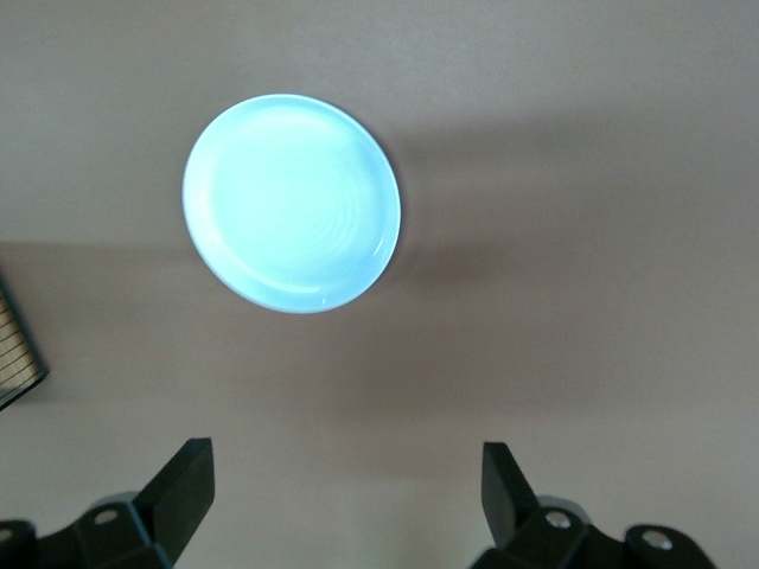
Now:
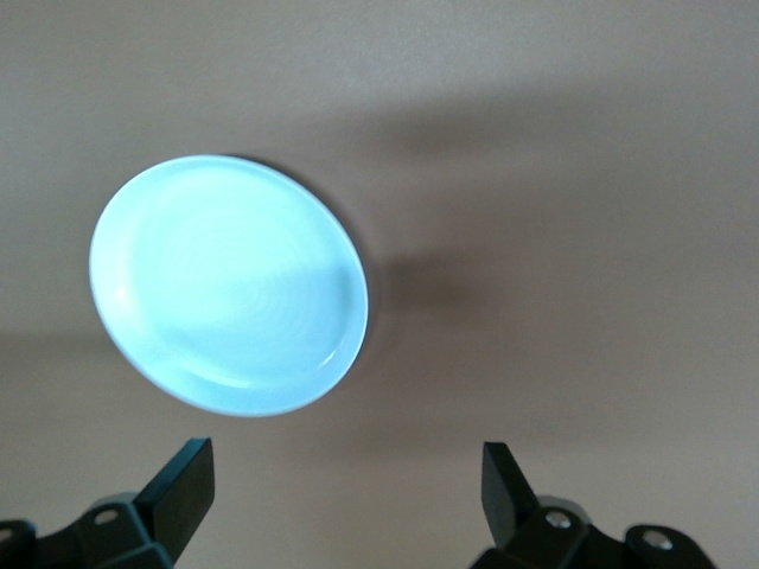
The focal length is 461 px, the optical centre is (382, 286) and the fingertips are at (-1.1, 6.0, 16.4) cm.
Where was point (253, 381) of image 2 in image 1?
[300, 286]
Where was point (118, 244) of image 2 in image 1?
[208, 163]
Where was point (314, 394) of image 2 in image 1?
[346, 298]
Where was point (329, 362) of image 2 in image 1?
[362, 270]
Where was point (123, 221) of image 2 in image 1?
[217, 143]
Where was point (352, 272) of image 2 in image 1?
[390, 198]
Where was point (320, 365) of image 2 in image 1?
[355, 271]
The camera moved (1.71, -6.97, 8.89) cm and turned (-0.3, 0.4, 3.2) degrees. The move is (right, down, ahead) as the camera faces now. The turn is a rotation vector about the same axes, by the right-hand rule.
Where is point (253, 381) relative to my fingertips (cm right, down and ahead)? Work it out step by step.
Match in image 1: (300, 286)
Lens distortion: small
Corrected for the turn = (300, 286) rotated by (0.3, -0.4, -3.2) degrees = (297, 288)
Shift in y = 288 - 381 = -93 px
Pixels from centre = 288 - 286 = 2 px
Depth = (focal length * move down - pixels from centre * move ahead) / shift = (461 * (-6.97) - 2 * 8.89) / (-93) = (-3213.17 - 17.78) / (-93) = -3230.95 / (-93) = 34.7 cm
Right of the camera = (x - centre x) * depth / focal length = (253 - 382) * 34.7 / 461 = -9.7 cm
Down from the camera = (y - centre y) * depth / focal length = (381 - 286) * 34.7 / 461 = 7.2 cm
From the fingertips = (right, down, depth) - fingertips = (-9.7, 7.2, 34.7) - (-1.1, 6.0, 16.4) = (-8.6, 1.2, 18.3) cm
Would the fingertips close on that exact spot? no
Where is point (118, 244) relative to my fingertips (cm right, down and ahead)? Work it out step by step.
Match in image 1: (208, 163)
Lens distortion: small
Corrected for the turn = (208, 163) rotated by (0.3, -0.4, -3.2) degrees = (197, 170)
Shift in x = 197 - 118 = 79 px
Pixels from centre = 197 - 382 = -185 px
Depth = (focal length * move right - pixels from centre * move ahead) / shift = (461 * 1.71 - (-185) * 8.89) / 79 = (788.31 - (-1644.65)) / 79 = 2432.96 / 79 = 30.8 cm
Right of the camera ~ -17.9 cm
Down from the camera ~ -2.8 cm
From the fingertips = (right, down, depth) - fingertips = (-17.9, -2.8, 30.8) - (-1.1, 6.0, 16.4) = (-16.8, -8.8, 14.4) cm
Would the fingertips close on that exact spot? no
